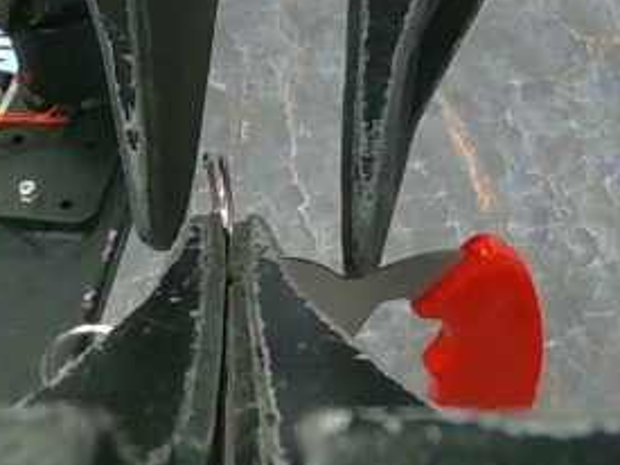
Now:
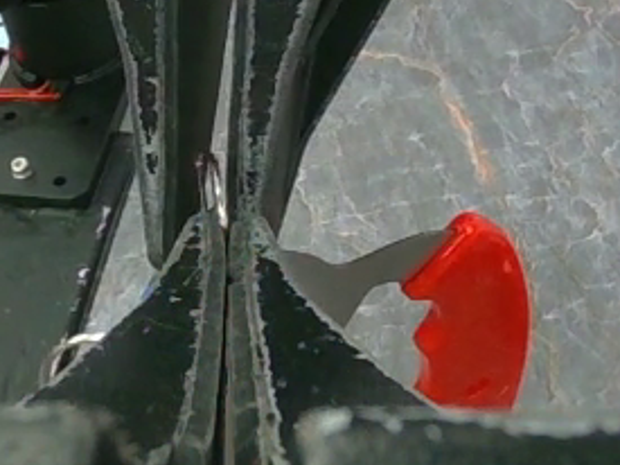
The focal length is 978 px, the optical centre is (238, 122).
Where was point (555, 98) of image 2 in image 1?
[557, 126]
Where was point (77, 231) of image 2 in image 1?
[83, 254]
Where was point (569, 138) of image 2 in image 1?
[570, 167]
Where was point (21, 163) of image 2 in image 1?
[29, 186]
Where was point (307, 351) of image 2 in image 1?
on the gripper
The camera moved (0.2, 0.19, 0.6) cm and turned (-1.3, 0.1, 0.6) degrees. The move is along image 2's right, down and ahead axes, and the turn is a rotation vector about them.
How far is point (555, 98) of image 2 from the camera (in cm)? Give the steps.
In image 1: (557, 126)
Lens distortion: small
With the camera's turn undone = (557, 126) rotated by (1.3, -0.1, -0.6) degrees = (555, 100)
Shift in y = 100 - 98 = 2 px, too small to triangulate
Depth by eye ≈ 48.1 cm
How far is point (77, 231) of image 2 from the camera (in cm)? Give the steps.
In image 1: (83, 254)
Lens distortion: small
With the camera's turn undone = (83, 254) rotated by (1.3, -0.1, -0.6) degrees = (83, 233)
Shift in x = 83 - 77 = 6 px, too small to triangulate
Depth by eye ≈ 45.0 cm
